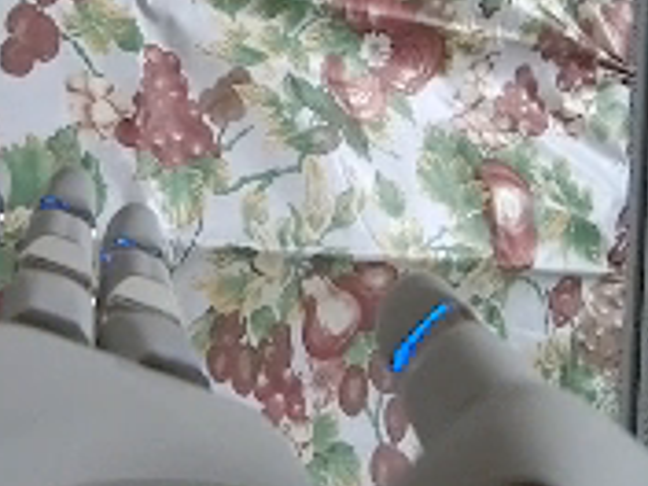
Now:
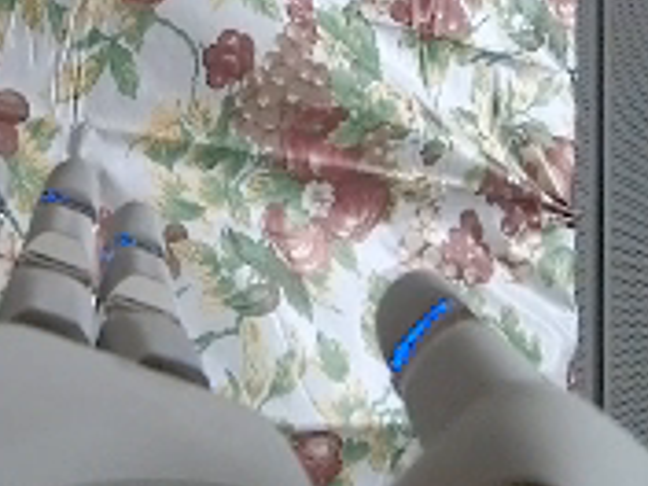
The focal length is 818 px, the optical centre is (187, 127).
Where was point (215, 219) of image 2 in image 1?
[277, 65]
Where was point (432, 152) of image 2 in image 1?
[490, 4]
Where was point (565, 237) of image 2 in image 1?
[619, 94]
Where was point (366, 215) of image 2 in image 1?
[422, 68]
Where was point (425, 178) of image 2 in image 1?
[482, 31]
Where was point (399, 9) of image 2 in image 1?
out of view
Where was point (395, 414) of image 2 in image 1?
[450, 252]
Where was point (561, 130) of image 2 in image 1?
out of view
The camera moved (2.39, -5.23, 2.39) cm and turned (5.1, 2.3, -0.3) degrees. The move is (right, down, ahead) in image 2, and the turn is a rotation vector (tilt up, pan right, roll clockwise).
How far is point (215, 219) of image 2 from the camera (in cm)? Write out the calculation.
Match in image 1: (277, 65)
Lens distortion: small, but non-square pixels can throw off triangulation
Estimated depth ≈ 63.6 cm
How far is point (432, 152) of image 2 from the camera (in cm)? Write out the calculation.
Match in image 1: (490, 4)
Lens distortion: small, but non-square pixels can throw off triangulation
Estimated depth ≈ 71.0 cm
